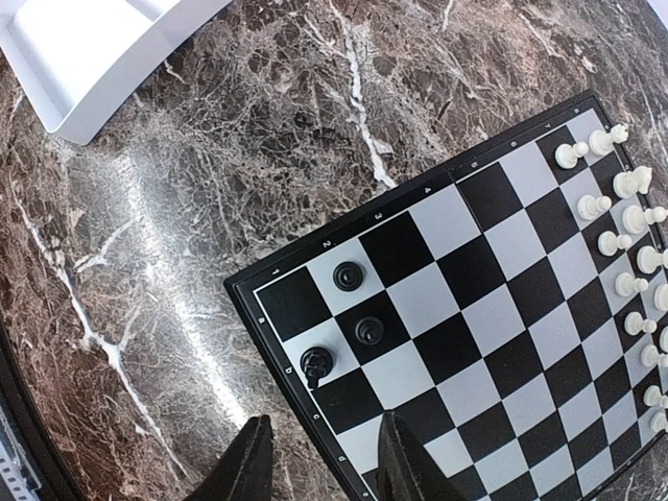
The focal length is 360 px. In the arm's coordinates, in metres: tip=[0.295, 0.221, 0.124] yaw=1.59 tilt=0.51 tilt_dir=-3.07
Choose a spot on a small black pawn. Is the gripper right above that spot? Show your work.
Small black pawn: at (316, 362)
Going straight down, the gripper lands at: (330, 359)
Gap right in the image ≈ -0.008 m
Gap up in the image ≈ -0.002 m
Image right, in the arm's axes = (cos(yaw), sin(yaw)) = (cos(1.59), sin(1.59)) = (-0.019, 1.000)
Image up, in the arm's axes = (-sin(yaw), cos(yaw)) = (-1.000, -0.019)
Move = gap right × image right + gap up × image up = -0.008 × (-0.019, 1.000) + (-0.002) × (-1.000, -0.019) = (0.002, -0.008) m
Goal = tip + move = (0.295, 0.221) + (0.002, -0.008) = (0.297, 0.213) m
Distance to move = √(0.002² + (-0.008)²) = 0.008 m
Lined up (within 0.02 m)? 0.008 < 0.02, so yes
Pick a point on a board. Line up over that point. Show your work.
Board: at (506, 360)
Going straight down, the gripper lands at: (330, 359)
Gap right in the image ≈ 0.102 m
Gap up in the image ≈ -0.007 m
Image right, in the arm's axes = (cos(yaw), sin(yaw)) = (cos(1.59), sin(1.59)) = (-0.019, 1.000)
Image up, in the arm's axes = (-sin(yaw), cos(yaw)) = (-1.000, -0.019)
Move = gap right × image right + gap up × image up = 0.102 × (-0.019, 1.000) + (-0.007) × (-1.000, -0.019) = (0.005, 0.102) m
Goal = tip + move = (0.295, 0.221) + (0.005, 0.102) = (0.300, 0.323) m
Distance to move = √(0.005² + 0.102²) = 0.102 m
Lined up to begin with (within 0.02 m)? 0.102 ≥ 0.02, so no
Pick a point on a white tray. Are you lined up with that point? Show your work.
White tray: at (79, 54)
Going straight down, the gripper lands at: (330, 359)
Gap right in the image ≈ -0.213 m
Gap up in the image ≈ 0.227 m
Image right, in the arm's axes = (cos(yaw), sin(yaw)) = (cos(1.59), sin(1.59)) = (-0.019, 1.000)
Image up, in the arm's axes = (-sin(yaw), cos(yaw)) = (-1.000, -0.019)
Move = gap right × image right + gap up × image up = -0.213 × (-0.019, 1.000) + 0.227 × (-1.000, -0.019) = (-0.223, -0.217) m
Goal = tip + move = (0.295, 0.221) + (-0.223, -0.217) = (0.072, 0.004) m
Distance to move = √((-0.223)² + (-0.217)²) = 0.311 m
Lined up (within 0.02 m)? 0.311 ≥ 0.02, so no
